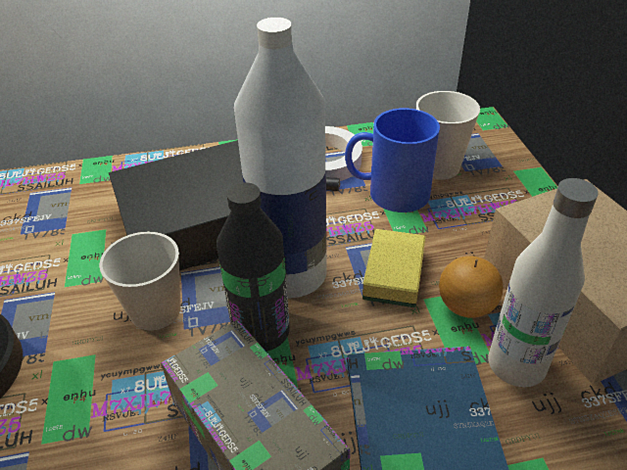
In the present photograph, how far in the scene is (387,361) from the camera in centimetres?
62.1

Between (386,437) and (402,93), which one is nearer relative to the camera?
(386,437)

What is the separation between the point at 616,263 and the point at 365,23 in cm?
63.4

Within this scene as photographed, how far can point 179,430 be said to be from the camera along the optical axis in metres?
0.583

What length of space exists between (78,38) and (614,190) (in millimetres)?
1848

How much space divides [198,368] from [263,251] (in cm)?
12.3

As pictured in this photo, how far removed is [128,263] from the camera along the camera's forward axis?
2.219 feet

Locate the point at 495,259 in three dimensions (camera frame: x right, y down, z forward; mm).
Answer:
(214, 29, 709)

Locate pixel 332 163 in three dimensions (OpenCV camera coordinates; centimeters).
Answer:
(2.7, -10.3, 86.0)

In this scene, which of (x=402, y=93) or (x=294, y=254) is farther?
(x=402, y=93)

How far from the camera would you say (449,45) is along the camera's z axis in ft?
3.649

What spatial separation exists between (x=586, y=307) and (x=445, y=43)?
674 millimetres

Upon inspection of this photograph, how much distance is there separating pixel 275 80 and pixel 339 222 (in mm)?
299

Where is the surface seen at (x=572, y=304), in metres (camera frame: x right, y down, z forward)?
(0.229, 0.061, 0.531)

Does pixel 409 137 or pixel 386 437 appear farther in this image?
pixel 409 137

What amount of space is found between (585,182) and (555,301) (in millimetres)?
107

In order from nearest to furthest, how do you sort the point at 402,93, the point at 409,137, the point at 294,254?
the point at 294,254
the point at 409,137
the point at 402,93

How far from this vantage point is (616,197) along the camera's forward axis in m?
2.090

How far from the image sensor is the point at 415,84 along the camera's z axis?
1.154 metres

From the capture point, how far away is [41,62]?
3.236ft

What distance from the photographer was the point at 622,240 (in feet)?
2.080

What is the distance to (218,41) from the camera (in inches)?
40.22

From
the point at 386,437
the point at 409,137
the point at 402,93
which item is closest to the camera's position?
the point at 386,437
